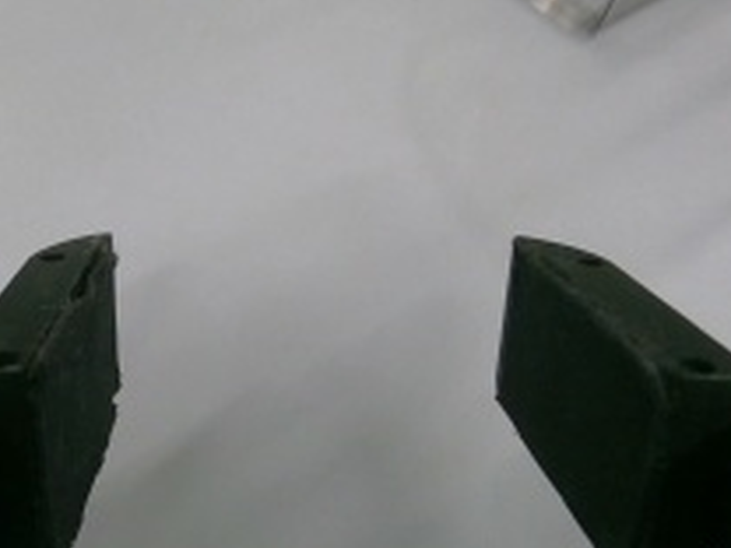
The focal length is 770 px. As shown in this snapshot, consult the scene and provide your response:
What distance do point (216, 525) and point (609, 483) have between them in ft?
0.239

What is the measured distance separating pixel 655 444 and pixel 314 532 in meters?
0.078

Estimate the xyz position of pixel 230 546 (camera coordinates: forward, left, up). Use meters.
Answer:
(0.131, 0.024, -0.047)

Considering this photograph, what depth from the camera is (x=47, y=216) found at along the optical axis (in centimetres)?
16.6

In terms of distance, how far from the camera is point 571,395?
0.093m

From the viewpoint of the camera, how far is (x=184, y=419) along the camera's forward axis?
0.474 feet

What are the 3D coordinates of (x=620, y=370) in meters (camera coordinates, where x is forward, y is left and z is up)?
(0.084, -0.026, -0.010)

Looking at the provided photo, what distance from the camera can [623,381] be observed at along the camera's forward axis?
8.4 centimetres

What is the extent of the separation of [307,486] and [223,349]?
34 millimetres

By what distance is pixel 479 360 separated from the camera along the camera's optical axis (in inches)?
7.55

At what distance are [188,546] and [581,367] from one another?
74 millimetres

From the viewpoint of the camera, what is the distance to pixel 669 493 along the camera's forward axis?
80 mm

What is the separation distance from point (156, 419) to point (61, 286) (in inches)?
2.54

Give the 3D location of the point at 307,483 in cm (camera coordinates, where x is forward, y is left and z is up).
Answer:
(14.7, 1.1, -4.0)

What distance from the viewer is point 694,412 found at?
77 mm

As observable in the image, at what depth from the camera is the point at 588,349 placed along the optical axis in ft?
0.295

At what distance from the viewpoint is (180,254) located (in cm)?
17.6
